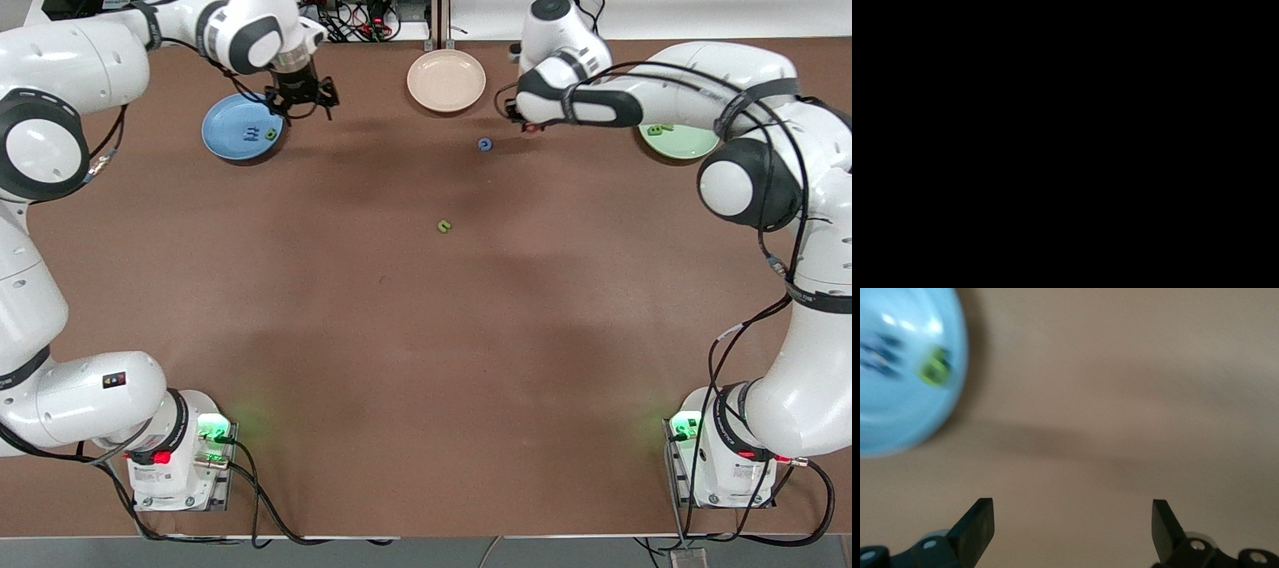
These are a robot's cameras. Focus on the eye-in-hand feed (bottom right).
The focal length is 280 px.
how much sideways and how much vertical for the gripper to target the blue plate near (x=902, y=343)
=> left by 14.7 centimeters and up by 11.2 centimeters
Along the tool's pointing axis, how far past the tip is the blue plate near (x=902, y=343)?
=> about 7.6 centimeters
